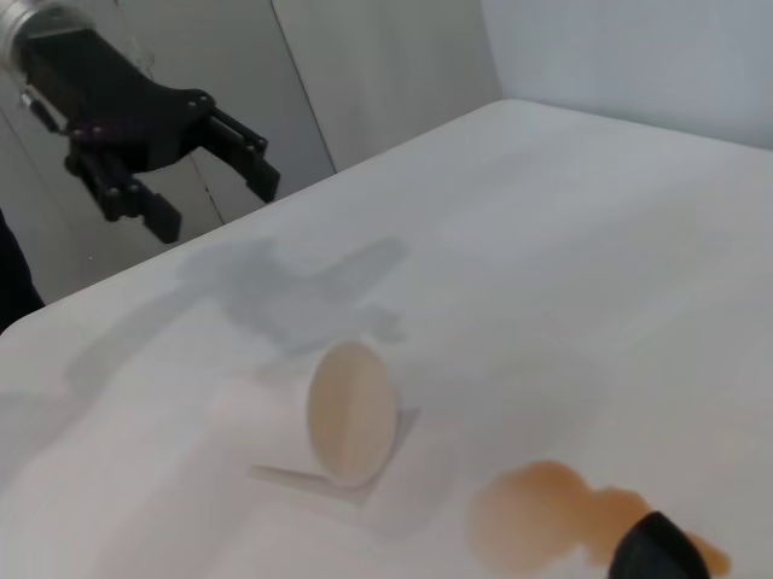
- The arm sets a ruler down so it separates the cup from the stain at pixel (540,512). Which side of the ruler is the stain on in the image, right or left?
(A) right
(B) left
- A
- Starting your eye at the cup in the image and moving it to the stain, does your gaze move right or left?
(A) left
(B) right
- B
